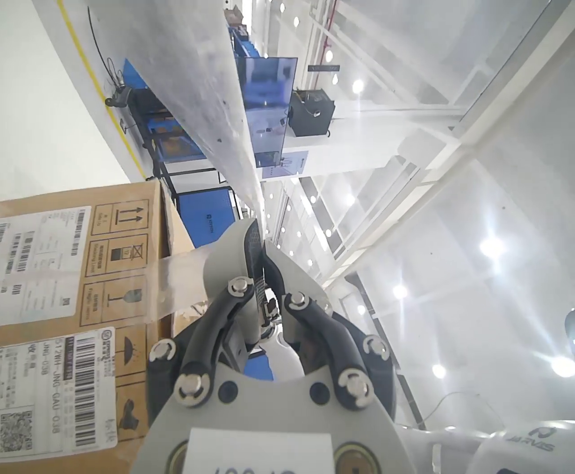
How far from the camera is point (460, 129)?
3566 millimetres

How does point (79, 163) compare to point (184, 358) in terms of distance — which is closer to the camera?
point (184, 358)

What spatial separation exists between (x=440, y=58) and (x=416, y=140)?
131.2cm

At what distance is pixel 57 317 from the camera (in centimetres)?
14.6

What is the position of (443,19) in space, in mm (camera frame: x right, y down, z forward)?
(2636, -3454, 2941)

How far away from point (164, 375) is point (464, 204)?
5330 millimetres

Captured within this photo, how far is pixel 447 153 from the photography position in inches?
146.49

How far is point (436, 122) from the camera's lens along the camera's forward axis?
3812mm

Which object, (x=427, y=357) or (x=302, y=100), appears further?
(x=427, y=357)

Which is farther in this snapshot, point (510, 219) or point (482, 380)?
point (482, 380)

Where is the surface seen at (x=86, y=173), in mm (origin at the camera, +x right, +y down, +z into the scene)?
(-323, -115, 352)

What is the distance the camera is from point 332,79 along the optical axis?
454.9cm

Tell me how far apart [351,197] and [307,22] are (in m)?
3.937

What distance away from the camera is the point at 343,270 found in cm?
553.2

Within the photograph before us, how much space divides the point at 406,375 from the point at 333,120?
536.8 cm

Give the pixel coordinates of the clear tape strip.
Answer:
[181, 281]

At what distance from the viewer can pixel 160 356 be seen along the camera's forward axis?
6.7 cm

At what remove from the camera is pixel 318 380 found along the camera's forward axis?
6.2 centimetres
